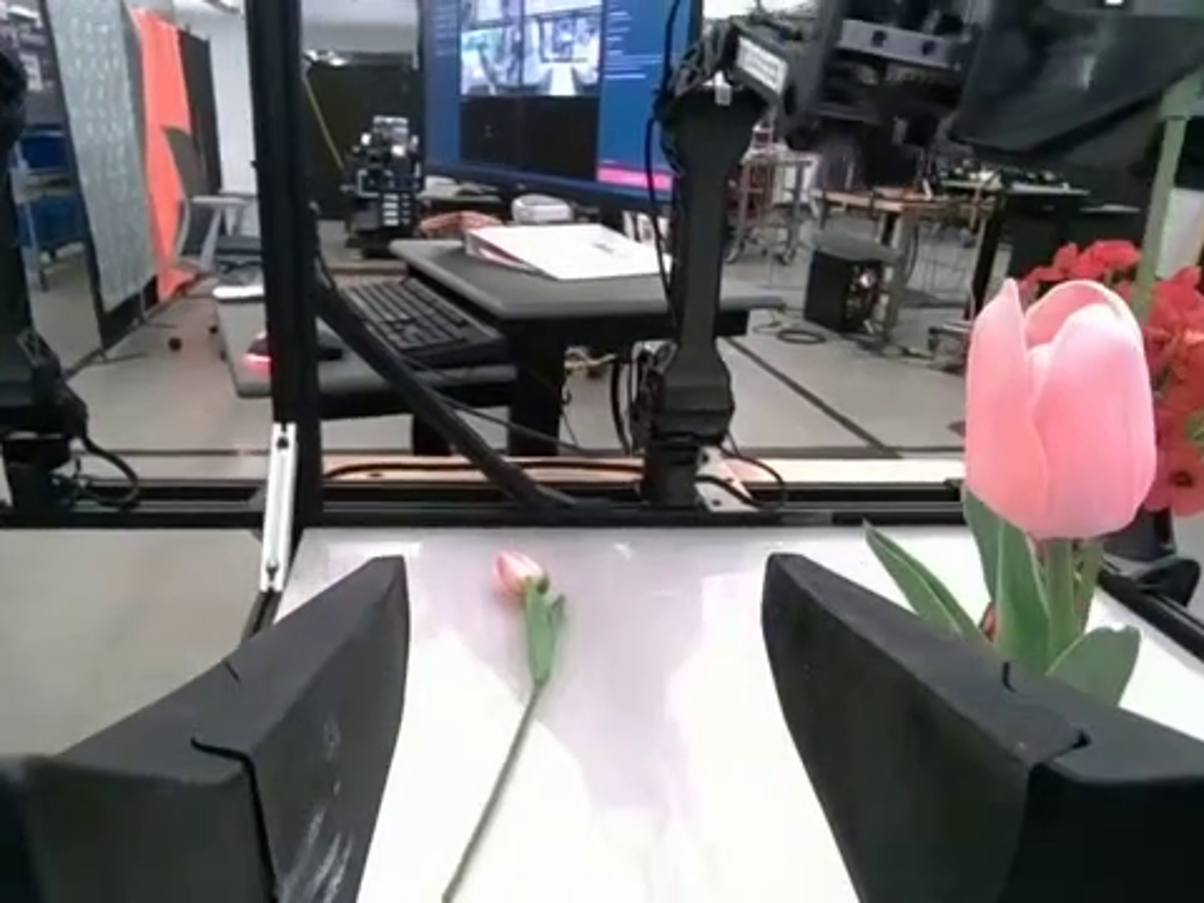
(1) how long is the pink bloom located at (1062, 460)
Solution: 0.044m.
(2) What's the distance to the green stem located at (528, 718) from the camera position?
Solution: 0.544m.
